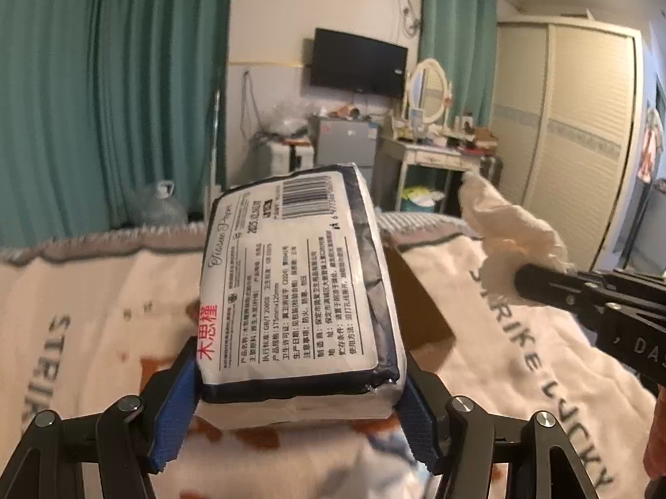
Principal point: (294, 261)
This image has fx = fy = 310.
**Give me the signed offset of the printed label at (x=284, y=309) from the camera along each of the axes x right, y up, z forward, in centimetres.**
[-0.3, -1.5, 10.0]

